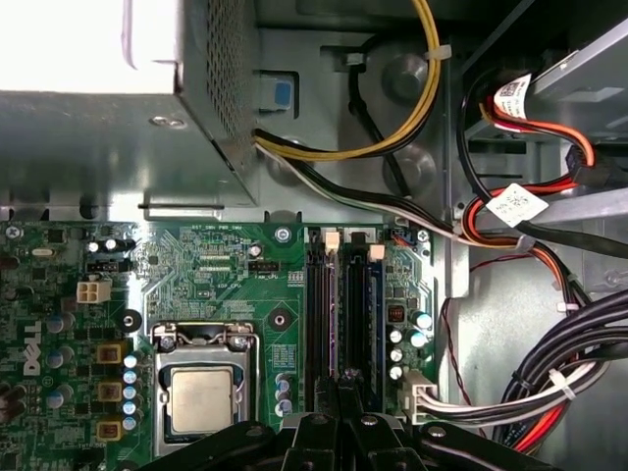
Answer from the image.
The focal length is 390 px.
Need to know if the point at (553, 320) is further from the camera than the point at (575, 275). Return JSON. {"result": true}
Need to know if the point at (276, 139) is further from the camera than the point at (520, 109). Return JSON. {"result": true}
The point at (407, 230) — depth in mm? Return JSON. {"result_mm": 203}
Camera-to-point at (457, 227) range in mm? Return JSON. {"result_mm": 191}
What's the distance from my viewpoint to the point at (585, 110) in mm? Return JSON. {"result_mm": 166}
